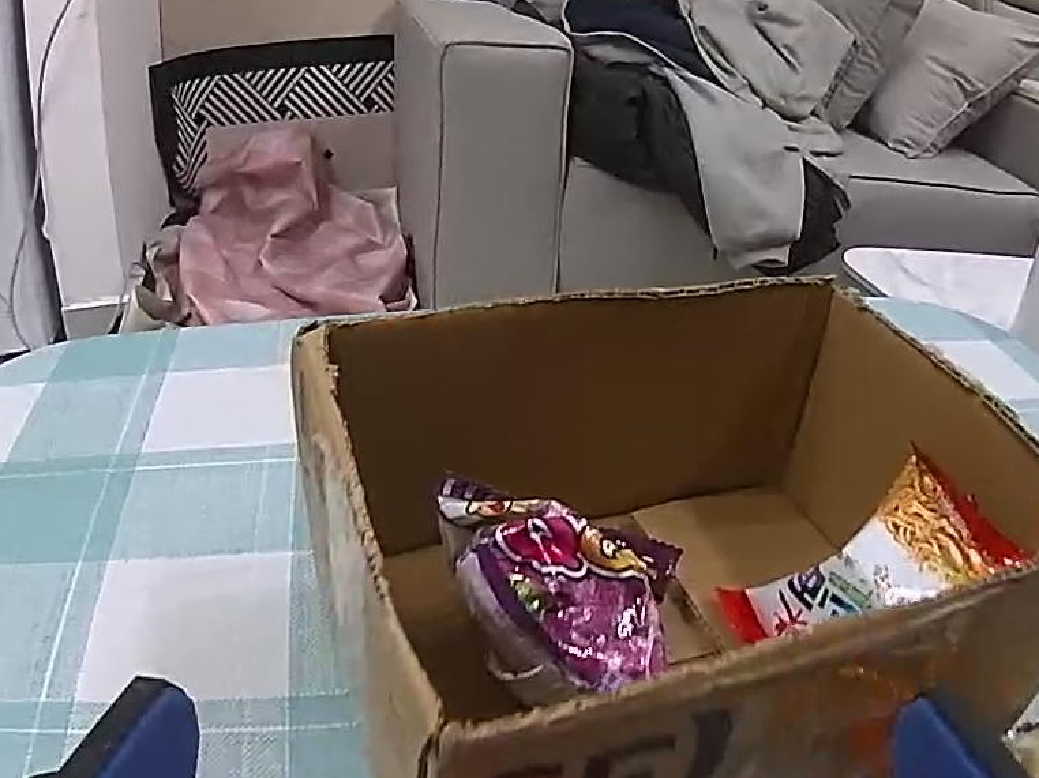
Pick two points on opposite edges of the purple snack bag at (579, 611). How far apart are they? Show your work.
Real size ≈ 7.6 cm
Endpoints: (456, 581), (665, 633)
Size in pixels = √((665 − 456)² + (633 − 581)²) = 215 px
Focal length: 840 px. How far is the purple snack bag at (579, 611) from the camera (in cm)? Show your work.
Distance from the camera = focal length × real size / size in pixels = 840 × 7.6 / 215 = 29.7 cm
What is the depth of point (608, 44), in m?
1.54
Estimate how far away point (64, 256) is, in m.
1.51
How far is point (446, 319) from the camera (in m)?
0.31
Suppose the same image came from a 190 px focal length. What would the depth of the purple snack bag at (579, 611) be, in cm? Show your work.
Distance from the camera = focal length × real size / size in pixels = 190 × 7.6 / 215 = 6.7 cm
